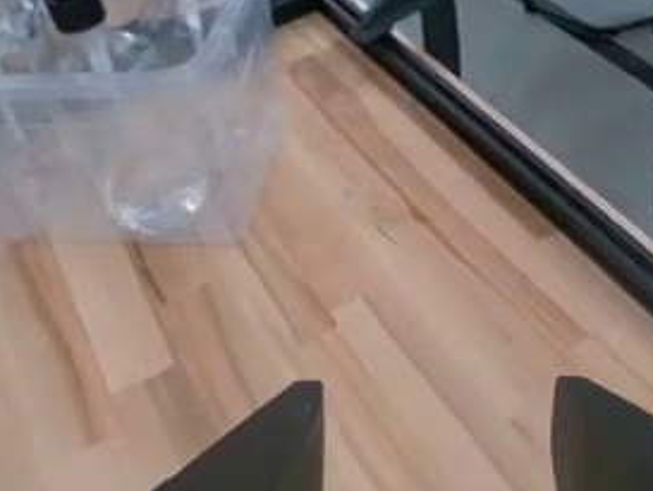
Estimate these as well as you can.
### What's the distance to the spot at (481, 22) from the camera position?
222.3 centimetres

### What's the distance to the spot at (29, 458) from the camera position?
44.7 centimetres

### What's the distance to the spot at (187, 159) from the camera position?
48.2 centimetres

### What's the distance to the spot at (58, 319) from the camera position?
51.8 centimetres

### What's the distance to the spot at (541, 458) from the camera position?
38.9 centimetres

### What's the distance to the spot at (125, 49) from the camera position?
47.6 centimetres

